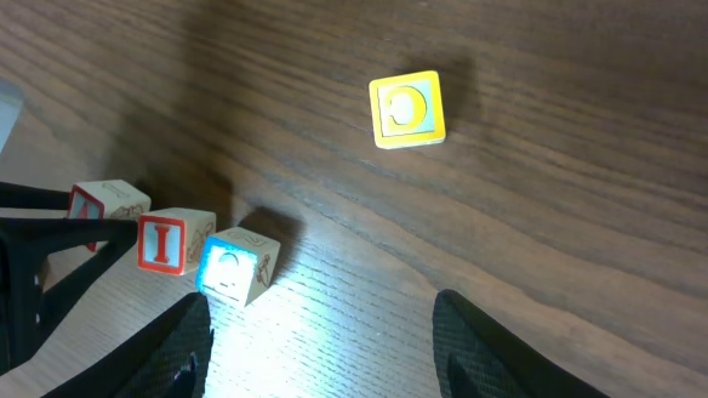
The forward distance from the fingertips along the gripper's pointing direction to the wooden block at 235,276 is 0.084 m.
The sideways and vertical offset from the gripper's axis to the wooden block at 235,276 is 0.040 m left and 0.053 m down.
